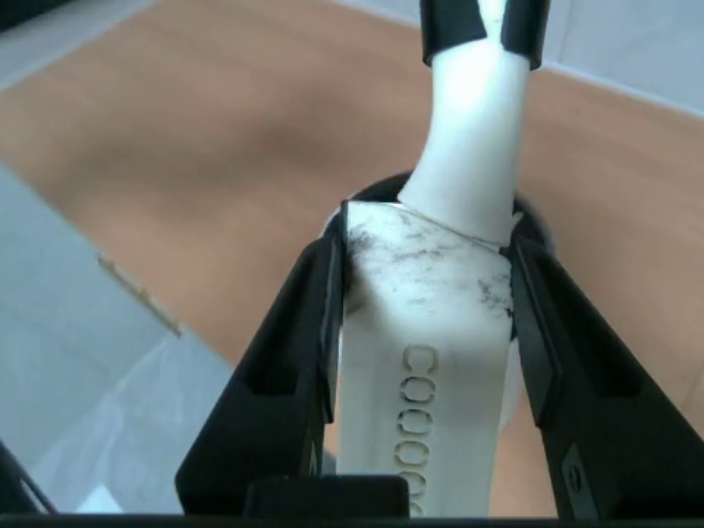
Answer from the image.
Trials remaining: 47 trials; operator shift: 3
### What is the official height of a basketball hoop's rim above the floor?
The rim of a regulation basketball hoop is 10 feet, or about 3.05 metres, above the floor.

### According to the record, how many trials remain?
47 trials

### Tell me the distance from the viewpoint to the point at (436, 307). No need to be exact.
around 12 cm

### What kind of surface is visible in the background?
A brown, wood-like surface

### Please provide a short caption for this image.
Black gripper around a pale object

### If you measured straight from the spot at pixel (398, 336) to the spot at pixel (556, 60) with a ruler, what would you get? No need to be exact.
around 66 cm

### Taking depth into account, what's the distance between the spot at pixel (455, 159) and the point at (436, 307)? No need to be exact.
around 4 cm

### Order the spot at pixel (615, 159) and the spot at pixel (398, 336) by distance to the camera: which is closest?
the spot at pixel (398, 336)

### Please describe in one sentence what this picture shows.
A black two-fingered gripper is positioned around a pale, flat piece with raised rounded markings, and a white and black handle-like part extends beyond it.

